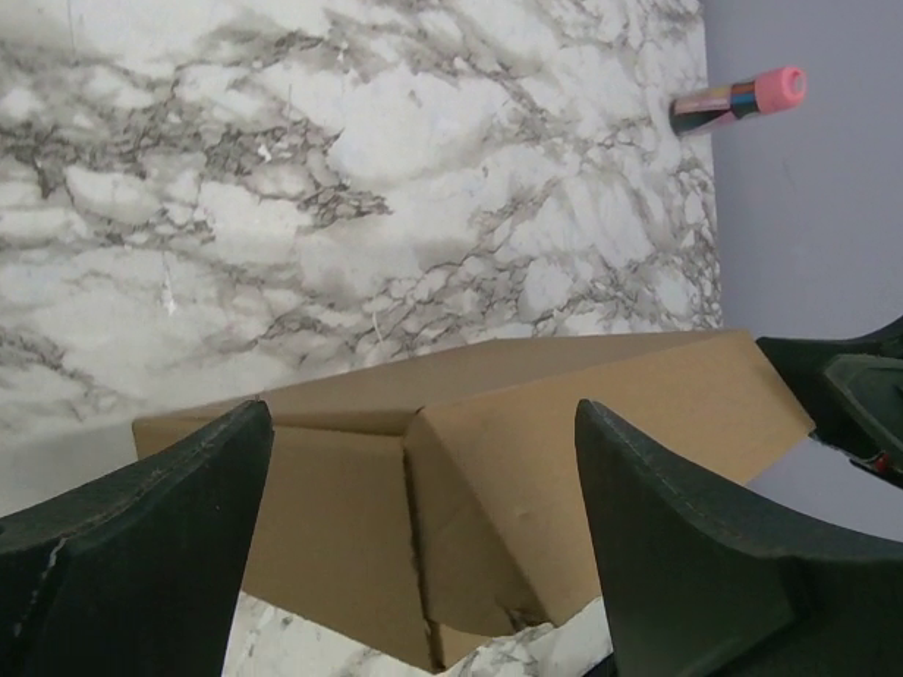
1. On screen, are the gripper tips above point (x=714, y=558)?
yes
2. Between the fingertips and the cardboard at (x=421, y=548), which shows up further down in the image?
the cardboard at (x=421, y=548)
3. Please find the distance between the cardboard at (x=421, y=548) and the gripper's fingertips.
0.04 meters
